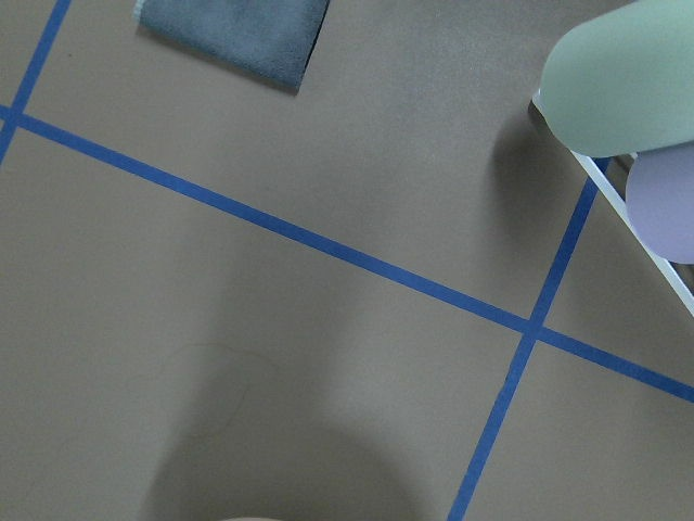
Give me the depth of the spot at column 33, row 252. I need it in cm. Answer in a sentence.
From the viewpoint of this photo, the spot at column 33, row 252 is 35.5 cm away.

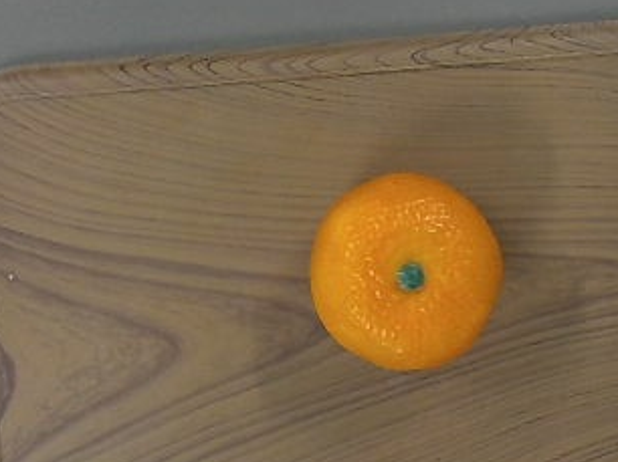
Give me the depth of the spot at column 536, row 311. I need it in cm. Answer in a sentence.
From the viewpoint of this photo, the spot at column 536, row 311 is 37.0 cm away.

